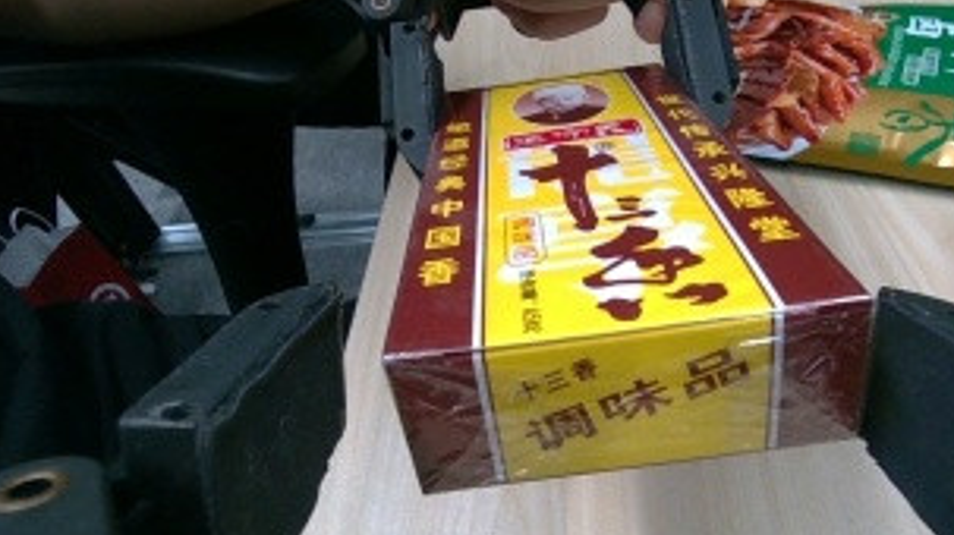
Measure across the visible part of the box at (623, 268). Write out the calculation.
Physical size ≈ 6.0 cm
Opposite edges: (398, 298), (819, 242)
Apparent size = √((819 − 398)² + (298 − 242)²) = 425 px
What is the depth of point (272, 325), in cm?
8.3
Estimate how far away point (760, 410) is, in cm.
9.4
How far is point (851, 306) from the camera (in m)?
0.079
